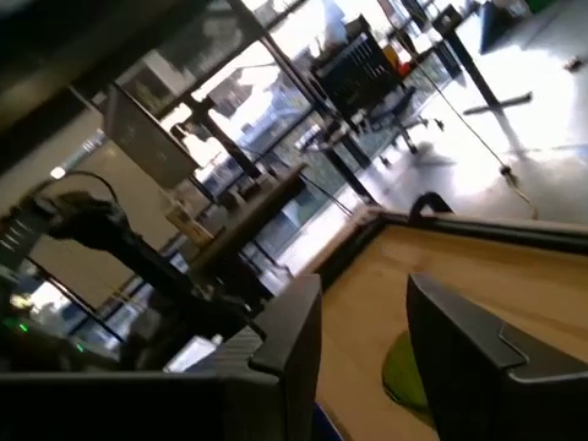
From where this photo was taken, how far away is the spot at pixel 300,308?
82mm.

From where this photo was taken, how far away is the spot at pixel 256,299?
1176mm.

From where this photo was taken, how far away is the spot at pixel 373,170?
3725mm.

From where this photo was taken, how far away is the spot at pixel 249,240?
1186mm.

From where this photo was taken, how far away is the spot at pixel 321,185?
3414mm.

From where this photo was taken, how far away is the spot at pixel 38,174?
3109mm.

